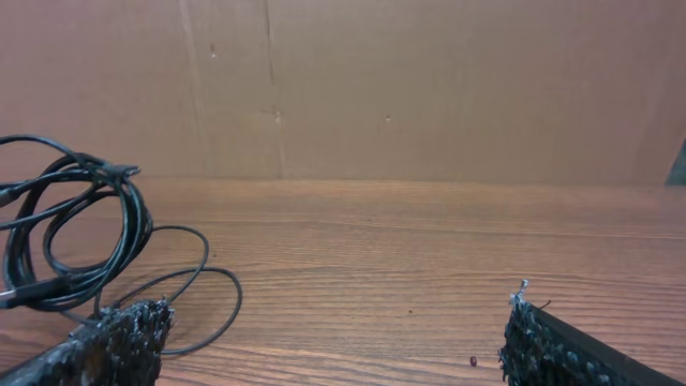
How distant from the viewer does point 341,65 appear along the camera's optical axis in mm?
560

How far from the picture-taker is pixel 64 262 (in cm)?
43.3

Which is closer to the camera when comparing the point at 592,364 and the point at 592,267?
the point at 592,364

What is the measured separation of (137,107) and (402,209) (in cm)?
50.5

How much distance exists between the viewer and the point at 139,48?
1.913ft

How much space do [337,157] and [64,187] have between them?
0.51m

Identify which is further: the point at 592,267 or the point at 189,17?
the point at 189,17

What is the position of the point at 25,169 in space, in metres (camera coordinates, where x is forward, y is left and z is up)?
(0.707, 0.646, 0.044)

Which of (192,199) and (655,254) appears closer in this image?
(655,254)

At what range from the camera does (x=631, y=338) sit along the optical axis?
11.93 inches

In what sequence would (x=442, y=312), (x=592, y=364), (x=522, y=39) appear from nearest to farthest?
(x=592, y=364) < (x=442, y=312) < (x=522, y=39)

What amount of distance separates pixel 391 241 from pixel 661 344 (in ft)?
0.88

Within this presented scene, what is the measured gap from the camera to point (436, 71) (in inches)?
21.53

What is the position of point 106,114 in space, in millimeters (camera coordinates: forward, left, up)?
(639, 433, 143)

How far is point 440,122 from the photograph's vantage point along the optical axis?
579mm

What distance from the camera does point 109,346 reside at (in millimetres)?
72

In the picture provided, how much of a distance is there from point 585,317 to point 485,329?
10.0cm

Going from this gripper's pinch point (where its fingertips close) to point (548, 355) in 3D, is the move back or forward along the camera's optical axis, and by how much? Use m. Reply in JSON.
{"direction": "back", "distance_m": 0.017}

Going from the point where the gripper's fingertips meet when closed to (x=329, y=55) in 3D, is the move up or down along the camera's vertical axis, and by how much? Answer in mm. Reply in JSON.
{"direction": "up", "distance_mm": 252}

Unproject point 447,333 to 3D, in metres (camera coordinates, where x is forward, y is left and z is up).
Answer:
(0.315, -0.097, -0.130)

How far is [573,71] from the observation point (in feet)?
1.72

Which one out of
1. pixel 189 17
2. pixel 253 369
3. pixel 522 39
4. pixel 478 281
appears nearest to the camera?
pixel 253 369

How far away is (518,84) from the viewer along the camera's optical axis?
21.28 inches

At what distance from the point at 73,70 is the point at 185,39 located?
0.742 feet

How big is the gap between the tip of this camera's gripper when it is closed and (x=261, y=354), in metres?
0.24

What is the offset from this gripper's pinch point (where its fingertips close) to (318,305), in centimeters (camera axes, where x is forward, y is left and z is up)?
(25.9, 2.2, -8.1)

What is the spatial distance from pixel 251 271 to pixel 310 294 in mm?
82
